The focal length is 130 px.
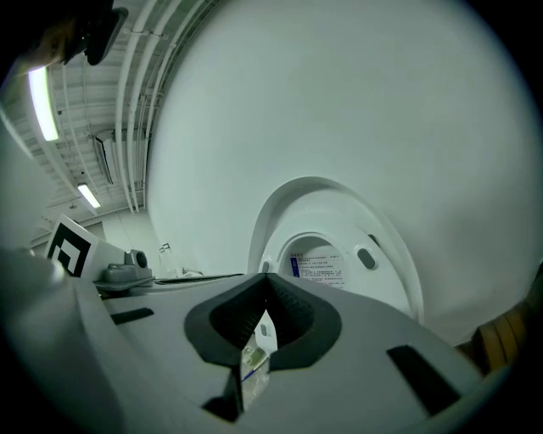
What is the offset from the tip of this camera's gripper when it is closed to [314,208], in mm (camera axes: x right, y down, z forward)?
(116, -66, 191)

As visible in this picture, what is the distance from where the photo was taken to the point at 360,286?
0.230 m

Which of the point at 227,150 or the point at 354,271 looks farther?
the point at 227,150

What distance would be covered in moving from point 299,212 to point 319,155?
0.492ft

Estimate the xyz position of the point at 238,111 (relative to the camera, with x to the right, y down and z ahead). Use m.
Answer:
(-0.108, -0.366, 0.382)

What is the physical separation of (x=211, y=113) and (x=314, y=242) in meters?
0.654

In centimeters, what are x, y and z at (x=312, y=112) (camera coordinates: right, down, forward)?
(11.1, -25.8, 26.7)

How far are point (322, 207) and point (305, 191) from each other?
5.8 centimetres

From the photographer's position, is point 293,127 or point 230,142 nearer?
point 293,127

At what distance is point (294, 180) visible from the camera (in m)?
0.292

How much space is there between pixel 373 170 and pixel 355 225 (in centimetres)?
12.7

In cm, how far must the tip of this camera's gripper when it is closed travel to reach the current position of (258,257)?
27.6

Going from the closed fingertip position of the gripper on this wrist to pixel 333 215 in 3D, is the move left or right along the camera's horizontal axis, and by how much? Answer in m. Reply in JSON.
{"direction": "right", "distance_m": 0.151}

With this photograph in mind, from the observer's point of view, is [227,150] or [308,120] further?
[227,150]

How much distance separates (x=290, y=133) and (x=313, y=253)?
0.321 metres

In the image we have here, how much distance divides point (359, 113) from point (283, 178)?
0.831ft

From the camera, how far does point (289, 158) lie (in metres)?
0.330

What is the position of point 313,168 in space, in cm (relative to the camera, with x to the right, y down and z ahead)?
(11.1, -11.3, 30.0)

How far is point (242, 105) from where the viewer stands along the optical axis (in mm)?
370

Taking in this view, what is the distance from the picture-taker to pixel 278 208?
347mm

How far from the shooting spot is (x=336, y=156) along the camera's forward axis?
0.869ft

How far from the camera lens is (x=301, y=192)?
311mm

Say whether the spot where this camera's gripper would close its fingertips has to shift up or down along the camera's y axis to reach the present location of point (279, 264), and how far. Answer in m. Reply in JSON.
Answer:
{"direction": "down", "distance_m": 0.095}

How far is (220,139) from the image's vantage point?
46.1 centimetres

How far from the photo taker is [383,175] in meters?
0.212
